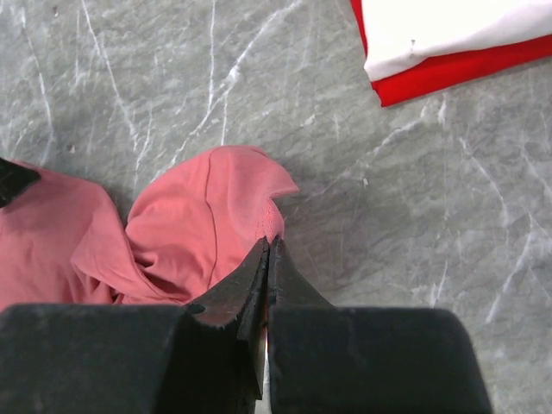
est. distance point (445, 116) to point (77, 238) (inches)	16
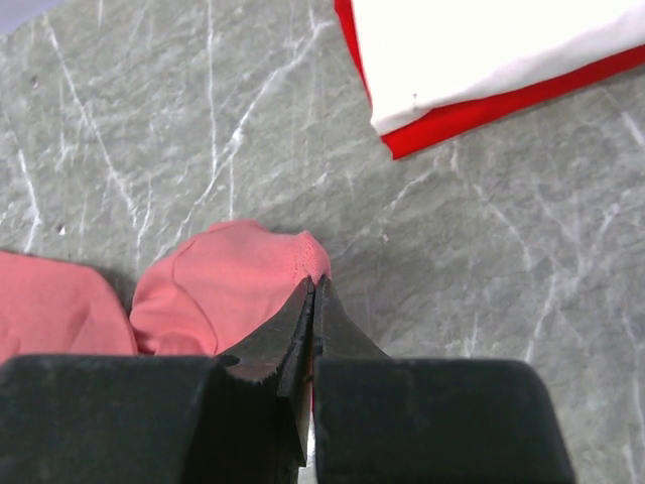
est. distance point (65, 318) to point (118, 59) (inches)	12
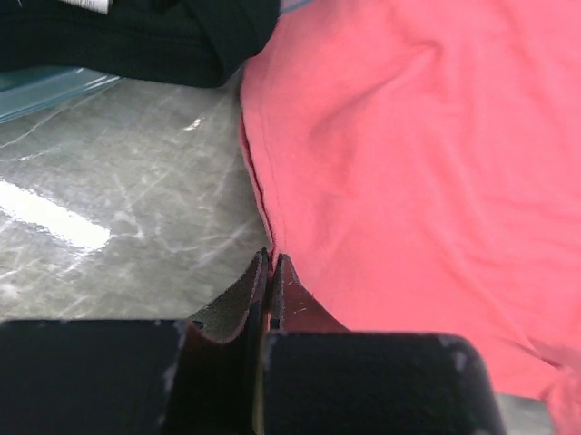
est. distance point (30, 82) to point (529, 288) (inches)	18
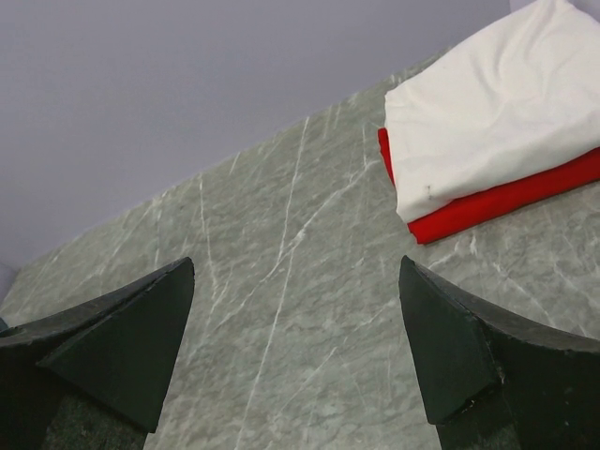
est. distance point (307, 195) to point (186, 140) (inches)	12
